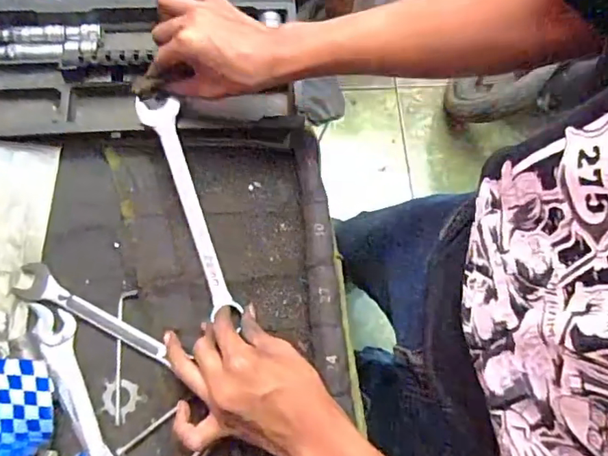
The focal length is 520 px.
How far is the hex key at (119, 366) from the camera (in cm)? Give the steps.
Endpoints: (134, 289), (115, 425)
True size ≈ 12.6 cm
Size in pixels = √((134 - 115)² + (425 - 289)²) = 137 px
Distance from the camera = focal length · true size / size in pixels = 520 · 12.6 / 137 = 47.8 cm
